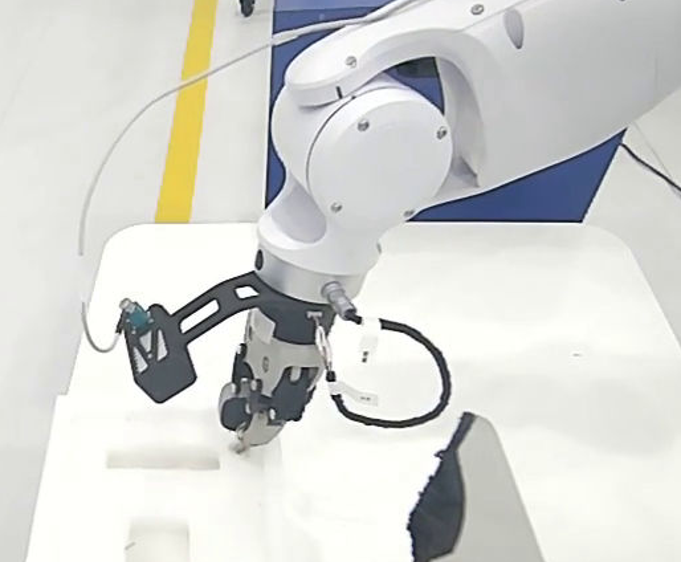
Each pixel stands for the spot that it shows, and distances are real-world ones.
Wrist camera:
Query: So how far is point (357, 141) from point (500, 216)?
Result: About 59.2 cm.
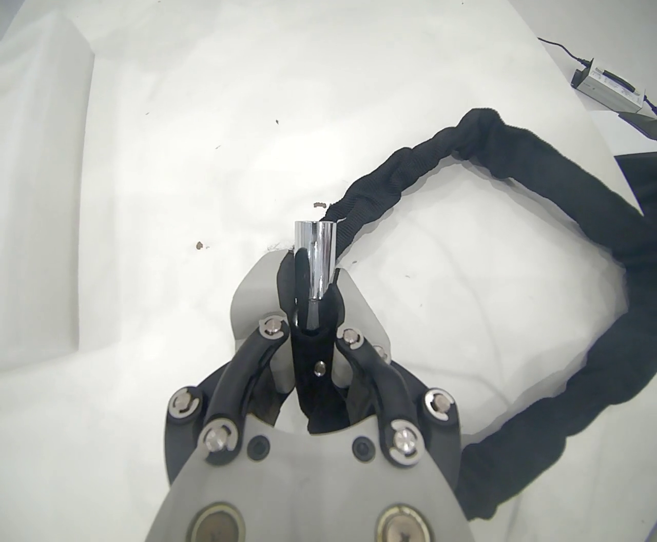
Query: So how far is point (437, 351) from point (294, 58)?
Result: About 23.9 cm.
